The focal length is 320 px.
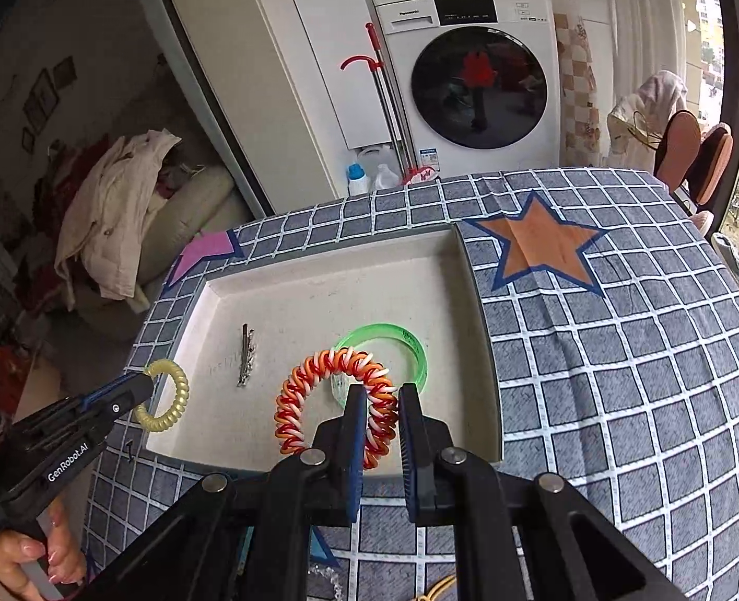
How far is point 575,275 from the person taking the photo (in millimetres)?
249

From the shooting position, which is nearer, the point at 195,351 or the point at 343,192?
the point at 195,351

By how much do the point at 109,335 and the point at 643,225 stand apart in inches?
71.00

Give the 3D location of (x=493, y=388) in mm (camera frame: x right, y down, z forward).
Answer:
(76, 54, 183)

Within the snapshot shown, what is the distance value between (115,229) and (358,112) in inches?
38.62

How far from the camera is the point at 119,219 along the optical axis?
31.76 inches

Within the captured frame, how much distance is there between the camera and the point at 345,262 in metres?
0.32

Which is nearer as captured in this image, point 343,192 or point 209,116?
point 209,116

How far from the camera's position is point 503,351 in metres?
0.23

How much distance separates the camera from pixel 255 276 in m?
0.34

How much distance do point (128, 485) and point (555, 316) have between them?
453 mm

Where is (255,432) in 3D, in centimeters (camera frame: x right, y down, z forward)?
(-9.4, 10.7, 23.5)

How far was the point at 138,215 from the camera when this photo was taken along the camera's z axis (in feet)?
2.78

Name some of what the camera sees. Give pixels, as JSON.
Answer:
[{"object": "orange-and-white spiral hair tie", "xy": [300, 395]}]

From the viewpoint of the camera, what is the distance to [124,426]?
28.6 centimetres

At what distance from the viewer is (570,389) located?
189 millimetres

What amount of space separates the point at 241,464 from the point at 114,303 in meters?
1.19
